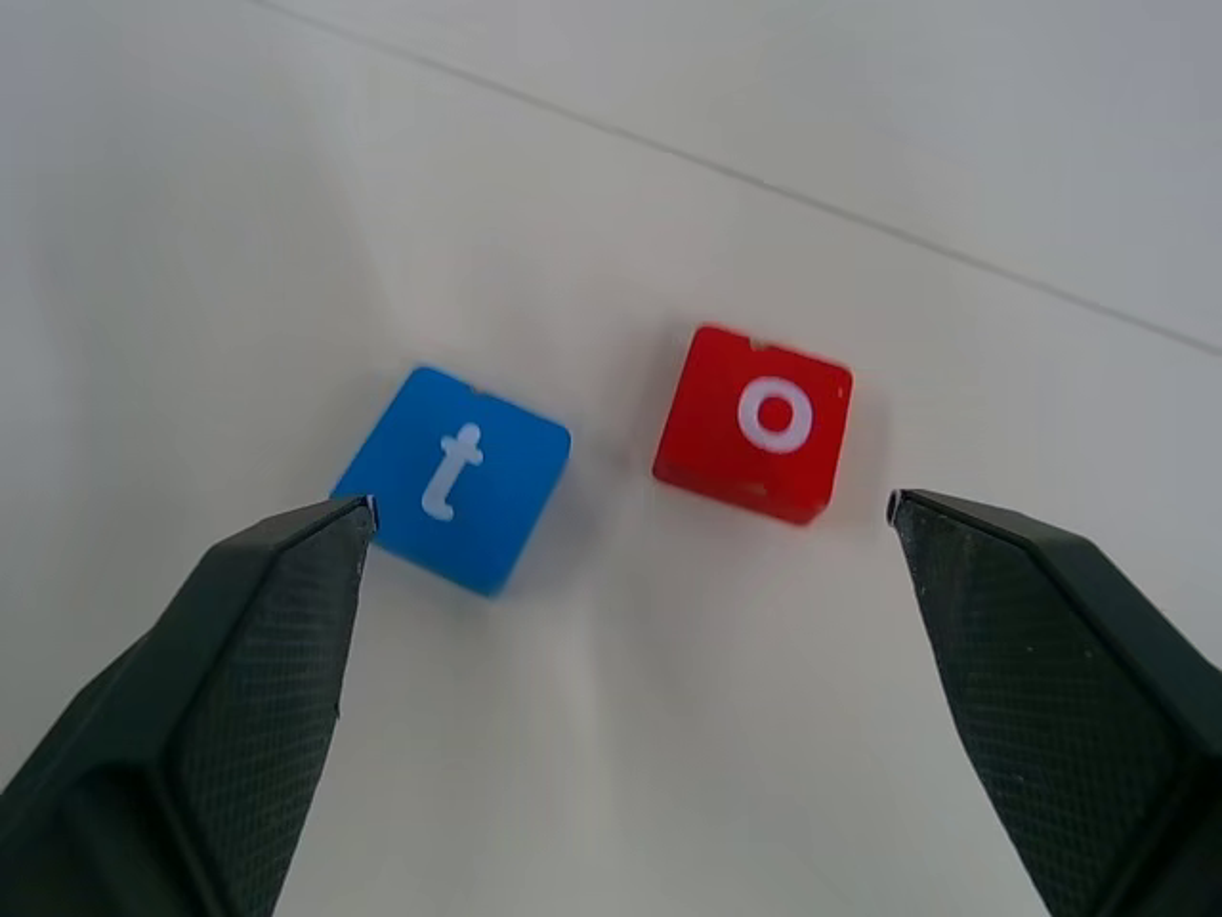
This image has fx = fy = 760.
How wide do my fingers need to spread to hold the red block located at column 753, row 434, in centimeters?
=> ~3.5 cm.
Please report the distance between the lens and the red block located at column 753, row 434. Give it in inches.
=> ~6.2 in.
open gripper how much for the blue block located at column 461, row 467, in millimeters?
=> ~38 mm.
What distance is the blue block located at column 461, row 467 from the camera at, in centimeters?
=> ~14.9 cm.
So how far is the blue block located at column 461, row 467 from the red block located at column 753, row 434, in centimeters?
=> ~6.0 cm.
